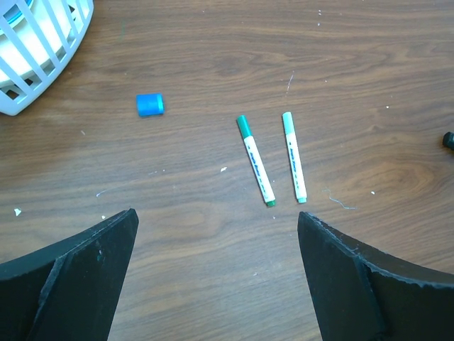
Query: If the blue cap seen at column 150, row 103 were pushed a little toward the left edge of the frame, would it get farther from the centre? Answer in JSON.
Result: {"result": "yes"}
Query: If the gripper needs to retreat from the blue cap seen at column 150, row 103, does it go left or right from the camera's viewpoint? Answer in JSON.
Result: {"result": "right"}
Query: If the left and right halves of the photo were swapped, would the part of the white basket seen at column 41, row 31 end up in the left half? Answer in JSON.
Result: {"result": "no"}
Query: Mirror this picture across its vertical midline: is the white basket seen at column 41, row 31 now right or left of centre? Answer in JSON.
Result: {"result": "right"}
